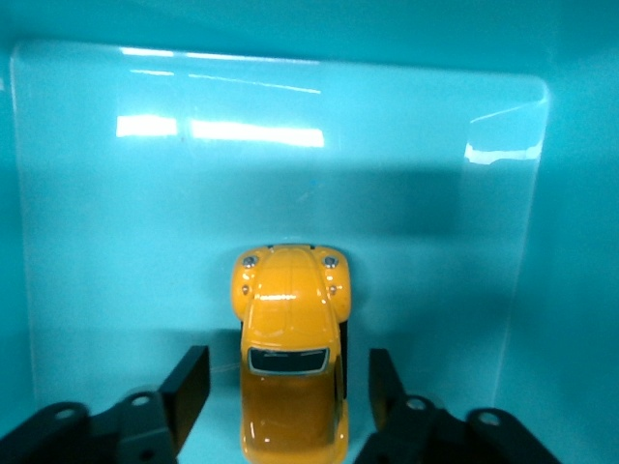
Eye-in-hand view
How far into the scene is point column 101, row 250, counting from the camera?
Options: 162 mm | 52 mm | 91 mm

162 mm

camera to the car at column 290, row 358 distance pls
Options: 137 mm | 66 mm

137 mm

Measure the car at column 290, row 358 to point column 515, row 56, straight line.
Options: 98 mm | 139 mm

139 mm

